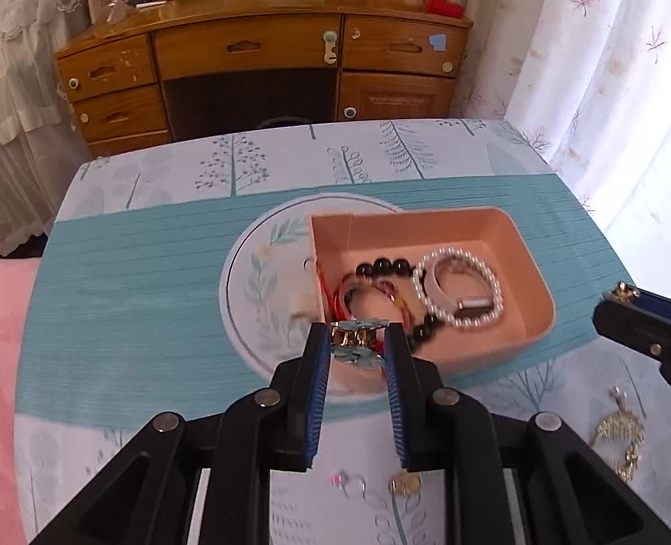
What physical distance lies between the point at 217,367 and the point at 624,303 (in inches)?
10.22

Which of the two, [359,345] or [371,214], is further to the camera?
[371,214]

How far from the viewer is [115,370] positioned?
0.229m

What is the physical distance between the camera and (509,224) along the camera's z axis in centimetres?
27.4

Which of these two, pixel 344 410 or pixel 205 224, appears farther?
pixel 205 224

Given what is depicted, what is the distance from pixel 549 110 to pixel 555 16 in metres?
0.208

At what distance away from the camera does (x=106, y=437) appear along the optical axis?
0.646 feet

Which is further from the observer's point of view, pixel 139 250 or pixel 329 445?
pixel 139 250

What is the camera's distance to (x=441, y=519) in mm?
180

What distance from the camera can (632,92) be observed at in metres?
0.311

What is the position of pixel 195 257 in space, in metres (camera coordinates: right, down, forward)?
(-0.129, -0.011, 0.295)

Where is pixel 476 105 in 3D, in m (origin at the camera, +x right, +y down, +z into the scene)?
(0.364, -0.430, 0.748)

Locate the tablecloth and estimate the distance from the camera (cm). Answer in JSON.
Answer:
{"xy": [145, 290], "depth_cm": 27.2}

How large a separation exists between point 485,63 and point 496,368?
0.765 metres

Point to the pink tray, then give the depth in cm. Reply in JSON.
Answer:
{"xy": [477, 356], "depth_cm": 20.7}

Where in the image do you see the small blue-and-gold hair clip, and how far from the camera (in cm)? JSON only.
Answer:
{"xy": [361, 359], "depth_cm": 13.0}

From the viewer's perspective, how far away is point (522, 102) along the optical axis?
0.564 meters

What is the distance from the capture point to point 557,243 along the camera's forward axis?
1.048 feet

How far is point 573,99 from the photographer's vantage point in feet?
1.602

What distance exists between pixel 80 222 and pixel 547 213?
0.554m
